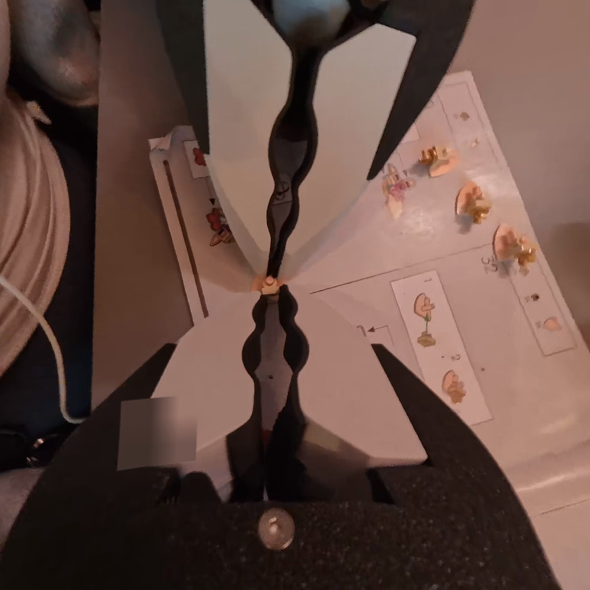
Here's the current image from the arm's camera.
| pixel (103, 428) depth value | 6.4 centimeters |
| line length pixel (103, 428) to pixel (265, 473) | 8.7 centimeters |
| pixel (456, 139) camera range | 17.5 centimeters |
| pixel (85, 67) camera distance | 19.3 centimeters |
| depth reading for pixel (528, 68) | 18.9 centimeters |
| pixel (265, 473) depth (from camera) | 12.9 centimeters |
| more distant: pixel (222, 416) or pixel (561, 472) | pixel (561, 472) |
